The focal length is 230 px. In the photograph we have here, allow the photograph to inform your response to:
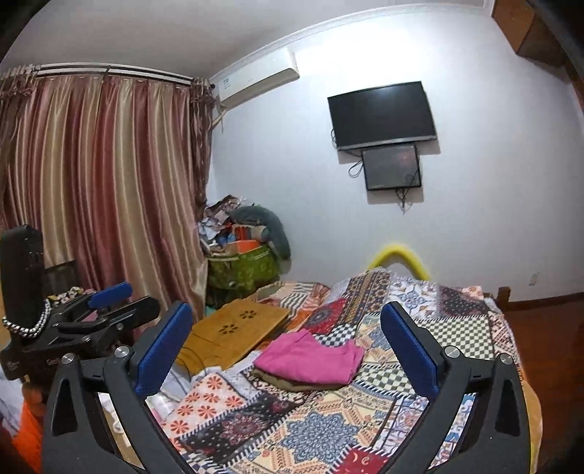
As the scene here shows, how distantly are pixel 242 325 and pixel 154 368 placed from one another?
0.894 metres

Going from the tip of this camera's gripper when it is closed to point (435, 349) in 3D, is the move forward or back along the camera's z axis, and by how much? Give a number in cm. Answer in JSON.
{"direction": "back", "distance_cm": 5.9}

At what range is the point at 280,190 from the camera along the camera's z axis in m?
1.913

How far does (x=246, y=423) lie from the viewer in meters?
0.352

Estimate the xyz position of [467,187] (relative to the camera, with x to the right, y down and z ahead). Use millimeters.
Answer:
(1238, -371, 1125)

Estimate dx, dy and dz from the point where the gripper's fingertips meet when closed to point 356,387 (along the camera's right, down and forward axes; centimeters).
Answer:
(15.0, 27.4, 26.1)

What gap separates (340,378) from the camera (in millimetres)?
407

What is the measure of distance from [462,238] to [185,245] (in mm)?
2160

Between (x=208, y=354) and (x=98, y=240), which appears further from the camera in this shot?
(x=98, y=240)

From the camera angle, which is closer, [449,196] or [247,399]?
[247,399]

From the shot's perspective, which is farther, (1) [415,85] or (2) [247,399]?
(1) [415,85]

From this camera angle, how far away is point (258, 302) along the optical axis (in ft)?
4.027

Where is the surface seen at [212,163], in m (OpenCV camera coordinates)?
(-0.800, -0.860, 2.285)

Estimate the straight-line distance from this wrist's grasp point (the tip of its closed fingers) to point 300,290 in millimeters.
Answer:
1135

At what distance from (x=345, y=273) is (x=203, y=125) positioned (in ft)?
6.586

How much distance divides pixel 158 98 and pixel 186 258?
157.2 cm

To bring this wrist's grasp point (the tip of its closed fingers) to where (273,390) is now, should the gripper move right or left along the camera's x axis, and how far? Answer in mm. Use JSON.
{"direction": "left", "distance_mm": 30}

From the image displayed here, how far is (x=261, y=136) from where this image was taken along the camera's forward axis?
1.896 m

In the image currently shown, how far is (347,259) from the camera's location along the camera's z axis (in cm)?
173.5

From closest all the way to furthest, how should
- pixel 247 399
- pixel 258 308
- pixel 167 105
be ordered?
pixel 247 399, pixel 258 308, pixel 167 105

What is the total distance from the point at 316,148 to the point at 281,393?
1657mm

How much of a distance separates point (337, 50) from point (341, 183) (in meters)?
1.167

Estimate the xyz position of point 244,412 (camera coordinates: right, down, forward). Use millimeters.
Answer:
(-91, 380, 389)

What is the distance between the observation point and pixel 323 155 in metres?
1.646

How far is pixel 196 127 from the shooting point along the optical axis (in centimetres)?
195.4

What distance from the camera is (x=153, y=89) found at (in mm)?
1533

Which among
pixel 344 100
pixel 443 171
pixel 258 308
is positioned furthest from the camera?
pixel 344 100
